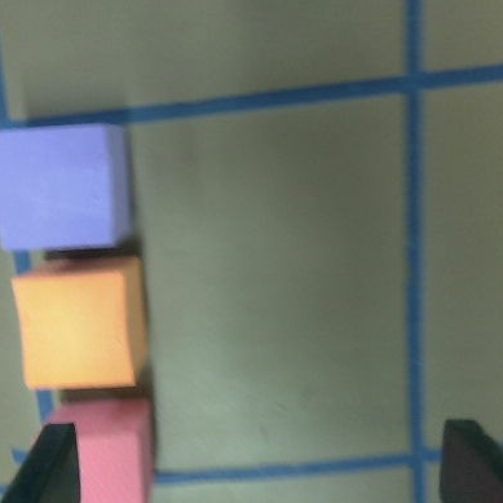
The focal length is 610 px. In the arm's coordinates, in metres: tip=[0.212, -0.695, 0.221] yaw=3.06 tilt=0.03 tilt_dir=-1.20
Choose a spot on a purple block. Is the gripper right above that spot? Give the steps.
Purple block: at (60, 177)
Where the gripper would land: (246, 283)
Offset right in the image ≈ -0.095 m
Offset up in the image ≈ 0.067 m
Image right, in the arm's axes = (cos(yaw), sin(yaw)) = (cos(3.06), sin(3.06)) = (-0.997, 0.082)
Image up, in the arm's axes = (-sin(yaw), cos(yaw)) = (-0.082, -0.997)
Move = offset right · image right + offset up · image up = -0.095 · (-0.997, 0.082) + 0.067 · (-0.082, -0.997) = (0.089, -0.075) m
New position = tip + move = (0.212, -0.695) + (0.089, -0.075) = (0.301, -0.770) m
Distance to move = √(0.089² + (-0.075)²) = 0.116 m
Lined up (within 0.02 m)? 0.116 ≥ 0.02, so no
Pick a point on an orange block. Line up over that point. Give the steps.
Orange block: at (80, 307)
Where the gripper would land: (246, 283)
Offset right in the image ≈ -0.090 m
Offset up in the image ≈ -0.001 m
Image right, in the arm's axes = (cos(yaw), sin(yaw)) = (cos(3.06), sin(3.06)) = (-0.997, 0.082)
Image up, in the arm's axes = (-sin(yaw), cos(yaw)) = (-0.082, -0.997)
Move = offset right · image right + offset up · image up = -0.090 · (-0.997, 0.082) + (-0.001) · (-0.082, -0.997) = (0.090, -0.006) m
New position = tip + move = (0.212, -0.695) + (0.090, -0.006) = (0.302, -0.701) m
Distance to move = √(0.090² + (-0.006)²) = 0.090 m
Already lined up (within 0.02 m)? 0.090 ≥ 0.02, so no
